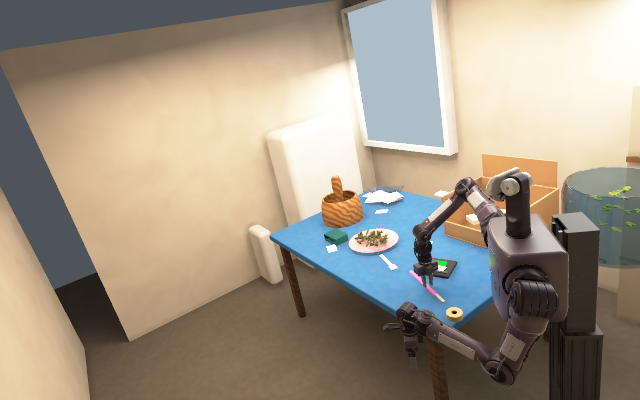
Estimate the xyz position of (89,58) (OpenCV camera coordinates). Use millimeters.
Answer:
(-1643, -1008, 2800)

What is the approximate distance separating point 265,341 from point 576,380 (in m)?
2.13

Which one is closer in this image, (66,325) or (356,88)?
(66,325)

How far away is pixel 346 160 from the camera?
3.69 metres

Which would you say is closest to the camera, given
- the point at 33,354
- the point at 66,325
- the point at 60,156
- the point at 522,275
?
the point at 522,275

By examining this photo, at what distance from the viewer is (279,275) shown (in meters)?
3.67

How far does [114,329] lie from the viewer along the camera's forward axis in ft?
11.67

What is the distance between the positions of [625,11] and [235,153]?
2.85 meters

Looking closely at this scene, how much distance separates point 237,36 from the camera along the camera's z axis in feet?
10.96

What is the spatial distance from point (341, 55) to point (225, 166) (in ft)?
5.33

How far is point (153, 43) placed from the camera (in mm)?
3004

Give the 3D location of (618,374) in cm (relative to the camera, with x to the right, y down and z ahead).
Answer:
(161.8, 94.6, 213.0)

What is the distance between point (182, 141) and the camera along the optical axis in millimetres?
3257

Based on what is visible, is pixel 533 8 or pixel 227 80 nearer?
pixel 533 8

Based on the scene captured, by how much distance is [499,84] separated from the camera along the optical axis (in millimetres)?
2859

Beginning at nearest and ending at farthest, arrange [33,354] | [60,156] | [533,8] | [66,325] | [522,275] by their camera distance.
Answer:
[522,275] → [33,354] → [533,8] → [60,156] → [66,325]

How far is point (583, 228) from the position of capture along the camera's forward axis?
3.839ft

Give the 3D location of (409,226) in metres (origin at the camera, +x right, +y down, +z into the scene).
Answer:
(0.598, 0.177, 2.623)

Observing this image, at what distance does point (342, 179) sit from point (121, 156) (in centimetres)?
187.7

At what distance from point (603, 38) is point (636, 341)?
5.802 feet

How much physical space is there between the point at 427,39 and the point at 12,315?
3.25 meters

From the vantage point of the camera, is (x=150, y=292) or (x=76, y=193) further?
(x=150, y=292)

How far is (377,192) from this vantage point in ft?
10.57
